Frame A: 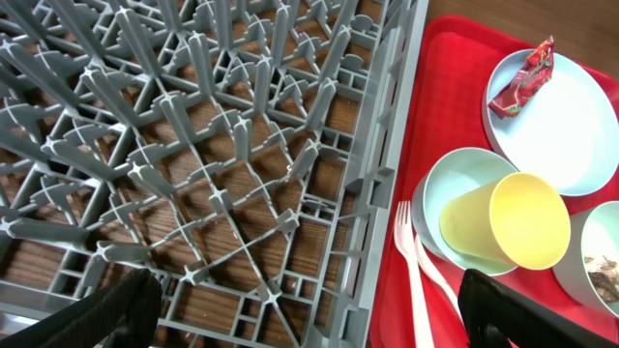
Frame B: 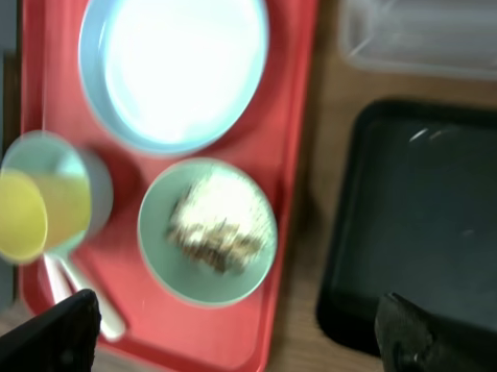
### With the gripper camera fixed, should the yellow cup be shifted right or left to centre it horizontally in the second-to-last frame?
left

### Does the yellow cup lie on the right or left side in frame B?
left

